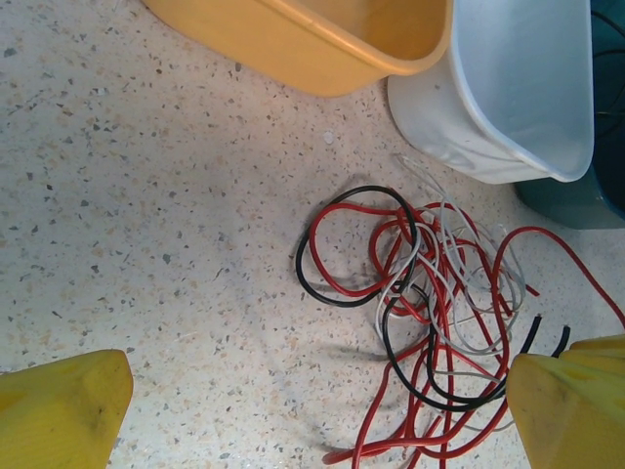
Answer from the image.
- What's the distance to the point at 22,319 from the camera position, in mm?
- The depth is 135 mm.
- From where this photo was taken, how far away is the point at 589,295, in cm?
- The depth is 40.9 cm.
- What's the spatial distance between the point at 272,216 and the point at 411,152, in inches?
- Close to 4.8 in.
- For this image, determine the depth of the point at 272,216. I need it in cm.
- Estimated at 19.8 cm.
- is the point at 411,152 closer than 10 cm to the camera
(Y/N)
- N.
